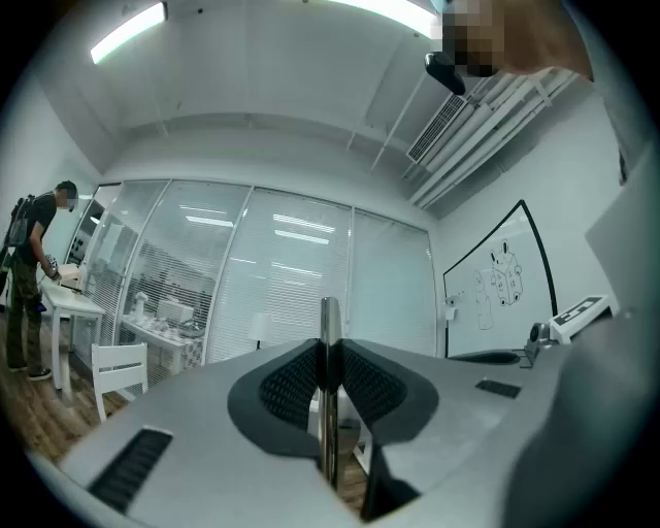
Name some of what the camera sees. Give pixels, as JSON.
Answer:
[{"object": "person", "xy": [27, 278]}]

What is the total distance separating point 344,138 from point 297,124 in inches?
29.32

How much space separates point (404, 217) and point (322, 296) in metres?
1.510

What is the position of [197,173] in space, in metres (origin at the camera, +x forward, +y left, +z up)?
(1.385, 1.581, 1.088)

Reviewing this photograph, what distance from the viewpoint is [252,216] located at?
142.1 cm

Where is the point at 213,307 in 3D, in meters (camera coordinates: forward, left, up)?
(1.077, 0.936, -0.356)

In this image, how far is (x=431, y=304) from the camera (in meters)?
1.590

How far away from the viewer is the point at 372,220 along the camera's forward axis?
176.3 cm

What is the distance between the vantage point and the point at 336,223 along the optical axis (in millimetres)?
1627

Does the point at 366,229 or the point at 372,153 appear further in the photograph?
the point at 372,153

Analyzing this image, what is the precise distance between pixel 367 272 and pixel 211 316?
1.443 meters

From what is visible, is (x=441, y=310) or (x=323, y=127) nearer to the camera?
(x=441, y=310)

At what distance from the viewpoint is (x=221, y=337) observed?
1040 millimetres

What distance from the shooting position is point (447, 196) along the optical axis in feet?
6.421

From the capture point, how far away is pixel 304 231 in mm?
1509

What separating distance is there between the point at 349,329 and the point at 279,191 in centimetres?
156.5

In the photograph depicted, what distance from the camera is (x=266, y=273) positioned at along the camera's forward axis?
1.293 m

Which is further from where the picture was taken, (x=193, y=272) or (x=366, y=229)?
(x=366, y=229)
